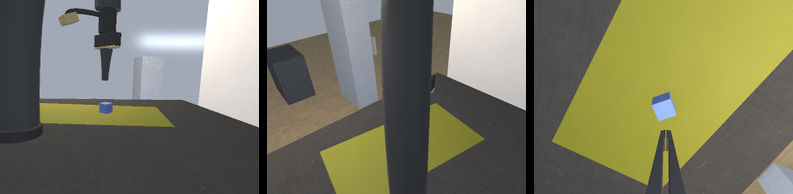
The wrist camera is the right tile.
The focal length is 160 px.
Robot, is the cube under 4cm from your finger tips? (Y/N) N.
